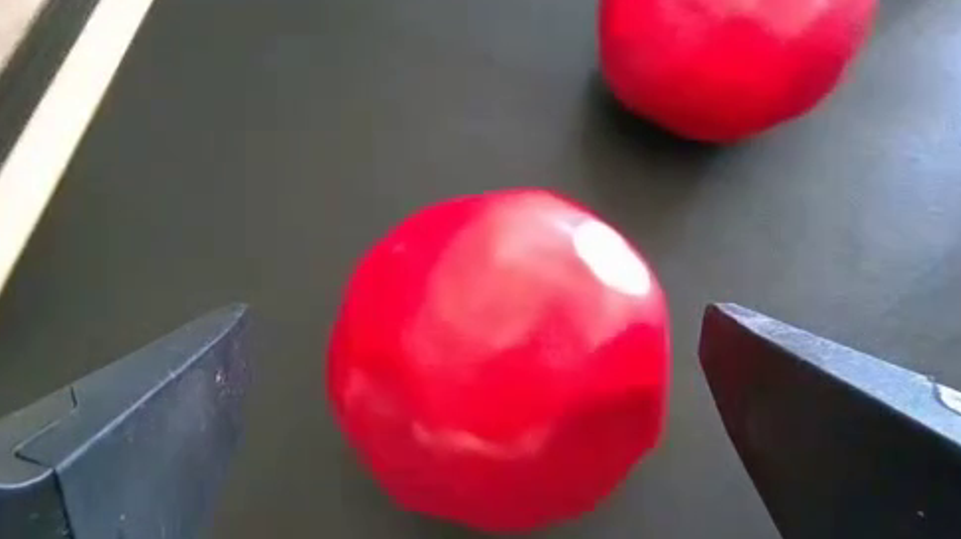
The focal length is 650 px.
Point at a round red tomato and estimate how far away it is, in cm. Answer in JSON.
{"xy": [500, 375], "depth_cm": 9.9}
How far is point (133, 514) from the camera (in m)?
0.070
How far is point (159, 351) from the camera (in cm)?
8.5
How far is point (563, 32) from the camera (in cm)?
22.2
